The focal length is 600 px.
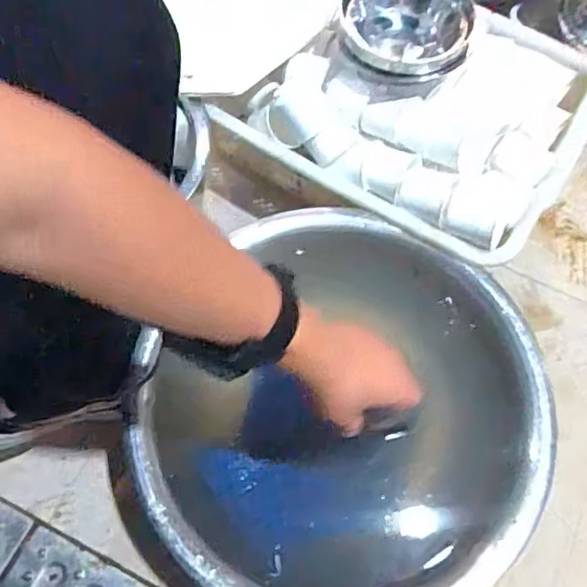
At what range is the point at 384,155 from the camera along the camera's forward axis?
755 mm

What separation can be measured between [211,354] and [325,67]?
1.642ft

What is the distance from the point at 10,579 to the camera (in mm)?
740

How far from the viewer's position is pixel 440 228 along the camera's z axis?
0.731 meters

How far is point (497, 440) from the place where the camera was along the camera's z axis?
660mm

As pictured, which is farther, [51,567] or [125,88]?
[51,567]

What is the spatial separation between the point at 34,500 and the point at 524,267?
0.752 metres

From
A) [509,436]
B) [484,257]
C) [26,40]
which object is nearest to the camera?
[26,40]

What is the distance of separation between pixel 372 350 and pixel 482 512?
244 millimetres

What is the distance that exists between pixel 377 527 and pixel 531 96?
609mm

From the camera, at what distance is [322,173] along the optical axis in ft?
2.528

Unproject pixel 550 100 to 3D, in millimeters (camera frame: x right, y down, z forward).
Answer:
(365, -275, 841)

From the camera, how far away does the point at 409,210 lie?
0.743 meters

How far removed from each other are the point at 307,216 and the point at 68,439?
0.416 metres

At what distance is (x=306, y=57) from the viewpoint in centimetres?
80.5

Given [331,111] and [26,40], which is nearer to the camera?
[26,40]

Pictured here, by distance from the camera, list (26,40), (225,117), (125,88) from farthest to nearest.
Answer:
(225,117), (125,88), (26,40)

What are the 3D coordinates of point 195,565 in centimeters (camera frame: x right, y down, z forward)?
(-9.5, 26.5, 60.2)

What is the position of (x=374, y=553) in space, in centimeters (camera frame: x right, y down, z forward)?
(8.4, 26.8, 63.4)

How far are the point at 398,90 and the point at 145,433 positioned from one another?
53.3 centimetres

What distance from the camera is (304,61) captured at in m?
0.797

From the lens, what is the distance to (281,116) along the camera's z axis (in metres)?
0.755

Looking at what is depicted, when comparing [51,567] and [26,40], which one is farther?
[51,567]
